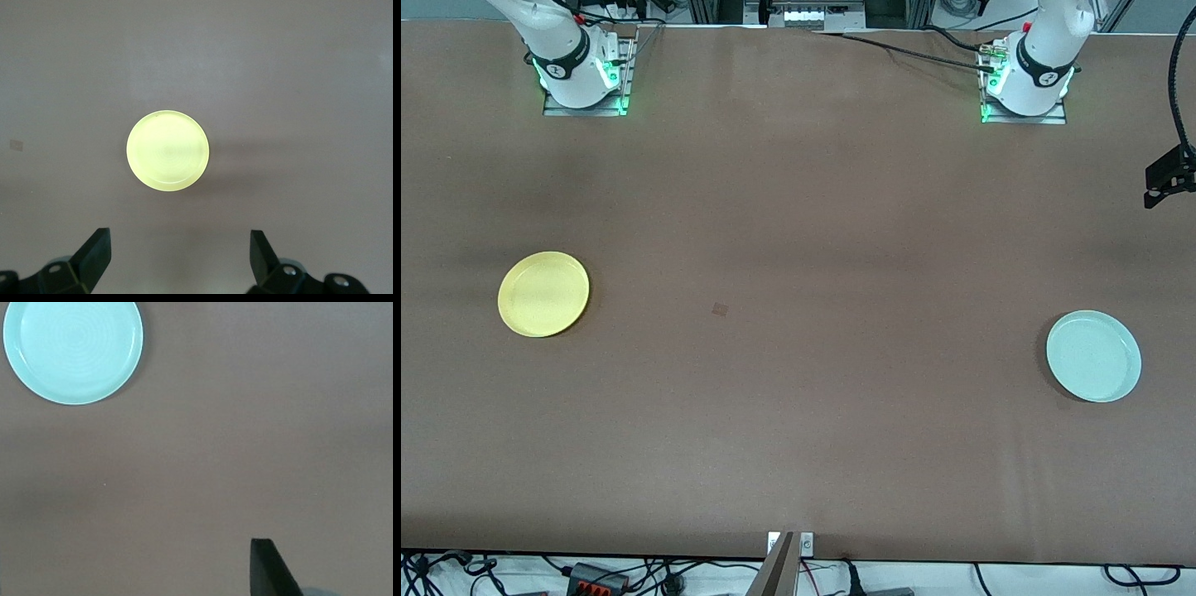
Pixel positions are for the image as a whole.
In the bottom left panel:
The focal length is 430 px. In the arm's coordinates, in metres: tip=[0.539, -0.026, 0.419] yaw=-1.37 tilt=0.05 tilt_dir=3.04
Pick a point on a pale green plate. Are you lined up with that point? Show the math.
Pale green plate: at (73, 334)
Spot straight below the gripper: (150, 391)
Offset right in the image ≈ -0.102 m
Offset up in the image ≈ 0.079 m
Image right, in the arm's axes = (cos(yaw), sin(yaw)) = (cos(-1.37), sin(-1.37)) = (0.199, -0.980)
Image up, in the arm's axes = (-sin(yaw), cos(yaw)) = (0.980, 0.199)
Move = offset right · image right + offset up · image up = -0.102 · (0.199, -0.980) + 0.079 · (0.980, 0.199) = (0.057, 0.116) m
Target = tip + move = (0.539, -0.026) + (0.057, 0.116) = (0.596, 0.090) m
Length of the move = √(0.057² + 0.116²) = 0.129 m
Lined up (within 0.02 m)? 0.129 ≥ 0.02, so no
